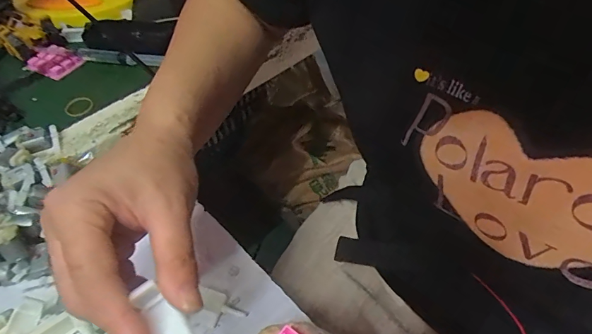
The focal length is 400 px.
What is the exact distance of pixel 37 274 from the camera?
316 millimetres

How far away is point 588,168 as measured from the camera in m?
0.161

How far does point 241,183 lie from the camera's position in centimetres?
91.0

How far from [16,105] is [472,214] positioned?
0.498 meters

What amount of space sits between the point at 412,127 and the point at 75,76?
1.457 feet

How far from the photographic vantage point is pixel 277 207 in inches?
39.88

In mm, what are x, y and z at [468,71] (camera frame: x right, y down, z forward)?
(85, -47, 198)

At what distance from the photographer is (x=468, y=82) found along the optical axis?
0.658 feet

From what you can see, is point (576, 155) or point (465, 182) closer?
point (576, 155)

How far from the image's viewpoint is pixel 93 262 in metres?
0.189

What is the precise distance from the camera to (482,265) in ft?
1.186

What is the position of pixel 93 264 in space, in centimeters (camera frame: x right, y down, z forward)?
(-9.5, 4.6, 18.9)

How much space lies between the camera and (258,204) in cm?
96.5

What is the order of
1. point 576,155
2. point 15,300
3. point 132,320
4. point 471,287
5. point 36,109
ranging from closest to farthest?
1. point 576,155
2. point 132,320
3. point 15,300
4. point 471,287
5. point 36,109

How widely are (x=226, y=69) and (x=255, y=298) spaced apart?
183 mm

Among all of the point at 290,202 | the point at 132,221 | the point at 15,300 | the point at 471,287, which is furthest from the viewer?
the point at 290,202

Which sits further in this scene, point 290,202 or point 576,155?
point 290,202

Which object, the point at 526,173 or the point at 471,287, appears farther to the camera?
the point at 471,287

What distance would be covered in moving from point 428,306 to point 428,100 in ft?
0.704

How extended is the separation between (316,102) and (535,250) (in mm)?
750

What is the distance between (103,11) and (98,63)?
0.356 ft

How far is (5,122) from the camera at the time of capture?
43.3 centimetres

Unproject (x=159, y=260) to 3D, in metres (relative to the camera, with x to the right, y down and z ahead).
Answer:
(-0.069, 0.047, 0.204)
